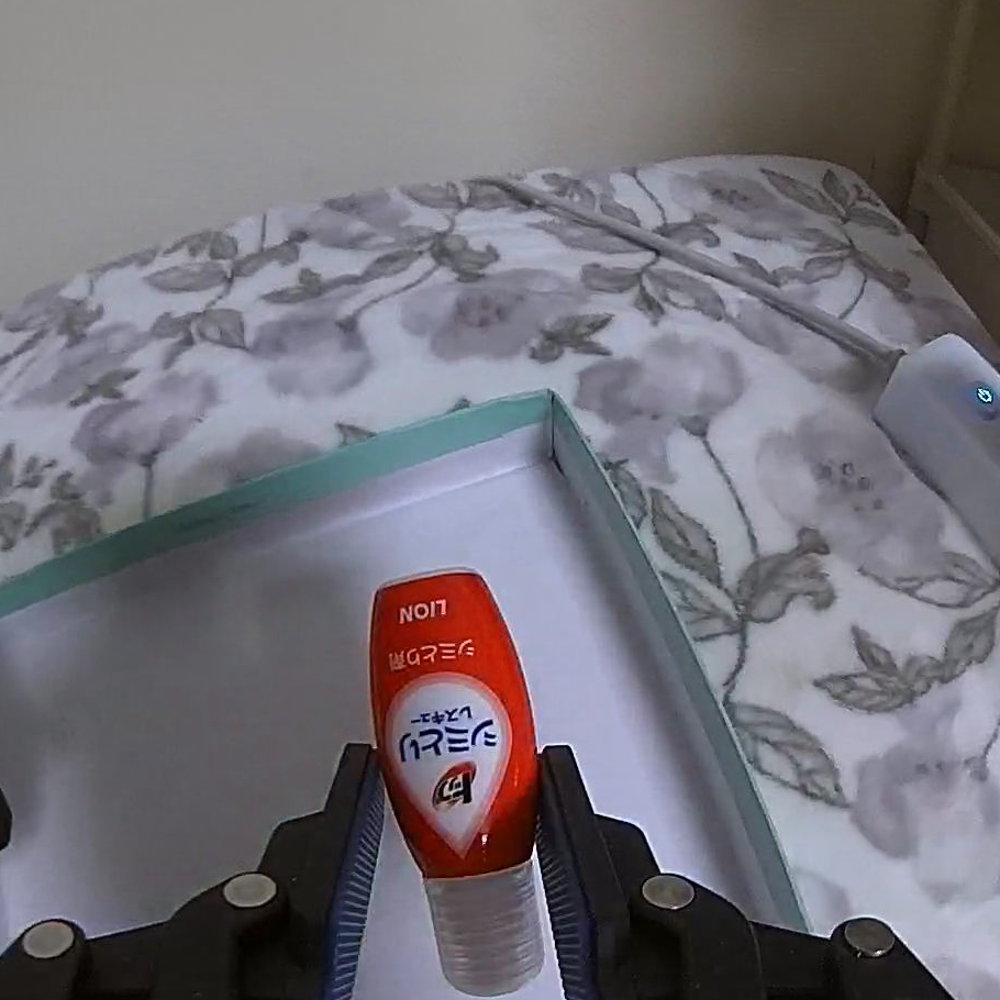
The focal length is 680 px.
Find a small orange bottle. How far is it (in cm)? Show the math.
Position in the image: (446, 677)
Edge pixels: (389, 795), (537, 773)
Span in pixels = √((537 − 389)² + (795 − 773)²) = 150 px
Physical span ≈ 2.5 cm
Distance = focal length × physical span ÷ span in pixels = 680 × 2.5 ÷ 150 = 11.3 cm
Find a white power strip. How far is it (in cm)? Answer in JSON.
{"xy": [965, 429], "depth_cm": 18.4}
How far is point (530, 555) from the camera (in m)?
0.210
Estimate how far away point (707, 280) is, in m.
0.264
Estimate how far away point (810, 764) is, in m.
0.170
